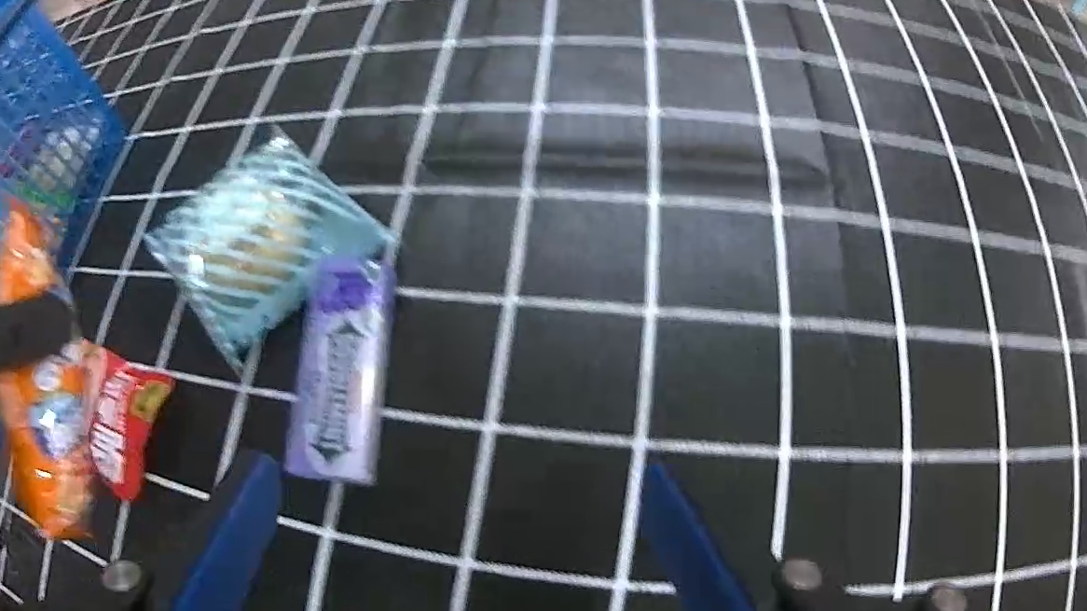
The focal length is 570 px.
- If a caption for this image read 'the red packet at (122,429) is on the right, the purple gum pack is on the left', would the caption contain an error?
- Yes.
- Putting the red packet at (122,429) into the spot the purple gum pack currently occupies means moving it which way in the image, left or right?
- Right.
